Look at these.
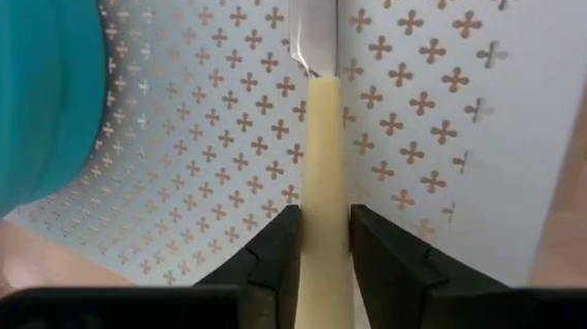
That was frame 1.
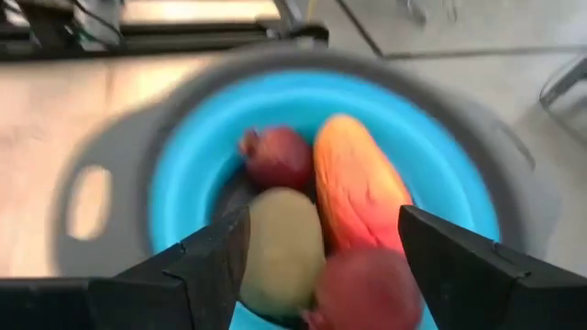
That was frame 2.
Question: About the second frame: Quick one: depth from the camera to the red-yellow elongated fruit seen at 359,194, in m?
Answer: about 0.167 m

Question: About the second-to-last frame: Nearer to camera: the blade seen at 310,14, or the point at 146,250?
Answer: the blade seen at 310,14

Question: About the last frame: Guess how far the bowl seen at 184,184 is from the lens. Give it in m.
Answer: about 0.156 m

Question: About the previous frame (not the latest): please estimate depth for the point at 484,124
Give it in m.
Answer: about 0.098 m

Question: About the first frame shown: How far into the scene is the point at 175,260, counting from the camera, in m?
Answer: about 0.158 m

